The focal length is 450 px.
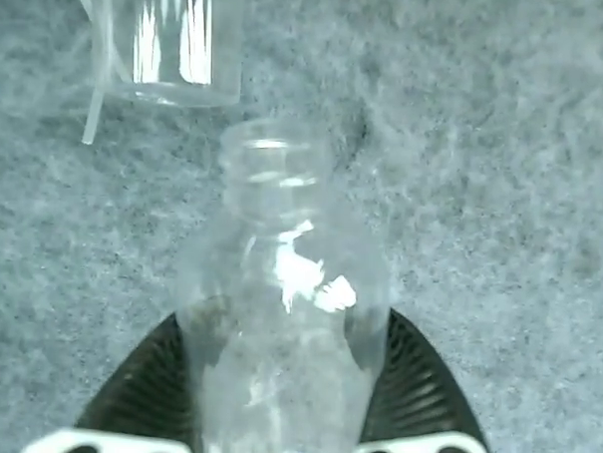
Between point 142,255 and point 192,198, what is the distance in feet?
0.089

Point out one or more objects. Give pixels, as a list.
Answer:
- open bottle (277, 232)

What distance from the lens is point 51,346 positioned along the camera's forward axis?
0.530 ft

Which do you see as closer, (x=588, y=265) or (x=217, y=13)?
(x=217, y=13)

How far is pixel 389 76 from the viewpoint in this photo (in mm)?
159

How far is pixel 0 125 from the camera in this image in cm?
15.0

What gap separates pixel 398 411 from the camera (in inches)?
3.46

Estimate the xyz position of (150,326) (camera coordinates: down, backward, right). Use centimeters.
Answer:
(3.6, -16.4, -5.5)

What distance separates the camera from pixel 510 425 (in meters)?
0.183

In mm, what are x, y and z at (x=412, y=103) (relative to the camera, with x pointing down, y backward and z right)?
(-44, -161, 40)

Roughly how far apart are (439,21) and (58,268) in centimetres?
15.9

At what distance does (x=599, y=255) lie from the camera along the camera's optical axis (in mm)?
176

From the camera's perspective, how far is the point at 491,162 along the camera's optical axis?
16.6 cm

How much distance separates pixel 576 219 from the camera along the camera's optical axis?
0.173m

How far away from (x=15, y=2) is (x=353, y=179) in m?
0.126

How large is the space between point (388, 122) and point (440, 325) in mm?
81
